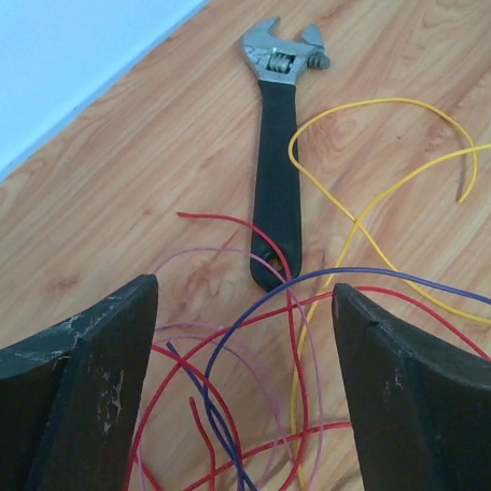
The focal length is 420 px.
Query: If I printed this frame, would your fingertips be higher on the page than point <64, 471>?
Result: Yes.
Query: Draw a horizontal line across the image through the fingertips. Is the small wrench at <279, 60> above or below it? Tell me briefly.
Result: In the image, the small wrench at <279, 60> is above the fingertips.
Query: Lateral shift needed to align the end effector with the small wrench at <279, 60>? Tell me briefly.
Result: Approximately 0.7 in right.
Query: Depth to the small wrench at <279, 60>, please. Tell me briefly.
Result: Approximately 10.3 in.
